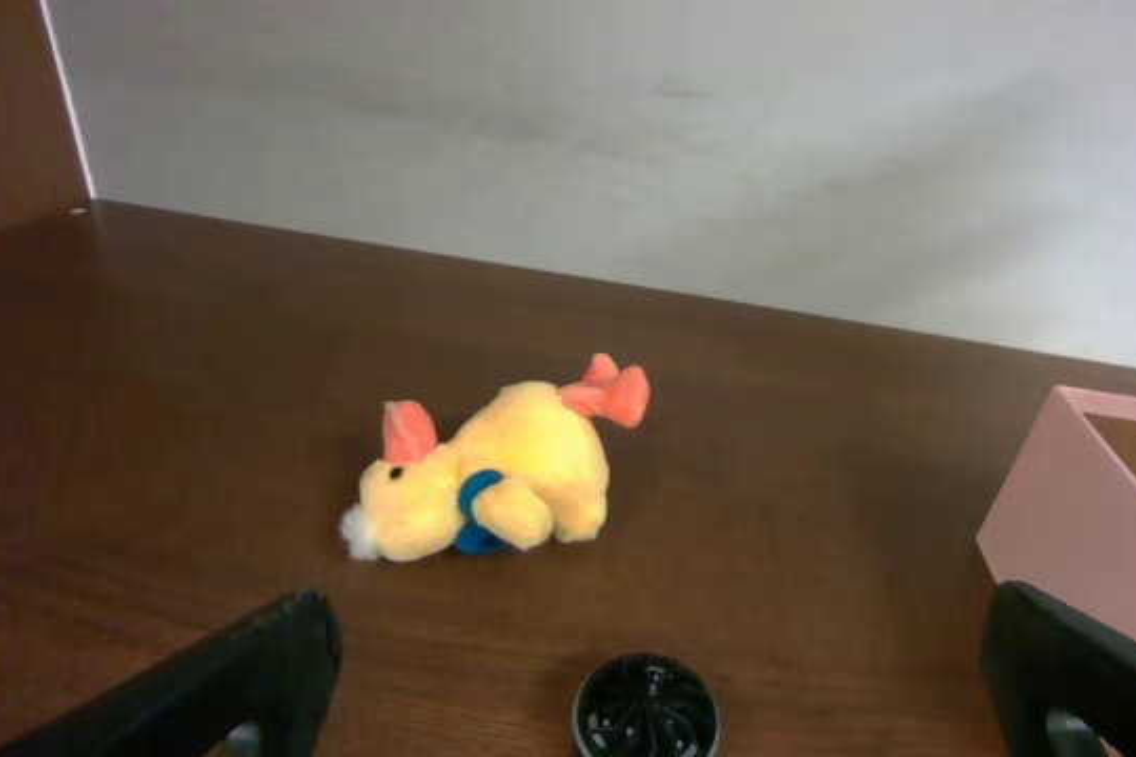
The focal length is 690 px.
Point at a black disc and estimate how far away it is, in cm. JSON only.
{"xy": [646, 713], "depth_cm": 23.6}
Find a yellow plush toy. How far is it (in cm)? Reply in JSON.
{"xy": [491, 490], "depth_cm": 29.9}
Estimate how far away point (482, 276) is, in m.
0.59
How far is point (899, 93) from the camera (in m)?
0.52
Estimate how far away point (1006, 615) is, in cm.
9.0
